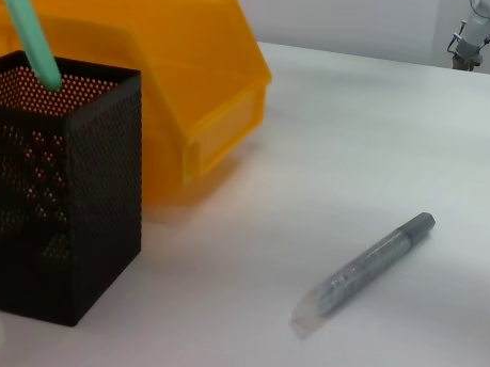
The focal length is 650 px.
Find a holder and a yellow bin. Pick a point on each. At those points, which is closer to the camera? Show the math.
Holder: pixel (54, 194), depth ~ 28.7 cm
Yellow bin: pixel (170, 66), depth ~ 50.9 cm
Compare the depths: 28.7 < 50.9
Closer: holder
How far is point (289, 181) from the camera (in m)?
0.474
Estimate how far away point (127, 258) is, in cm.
35.8
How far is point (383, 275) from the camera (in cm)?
37.5
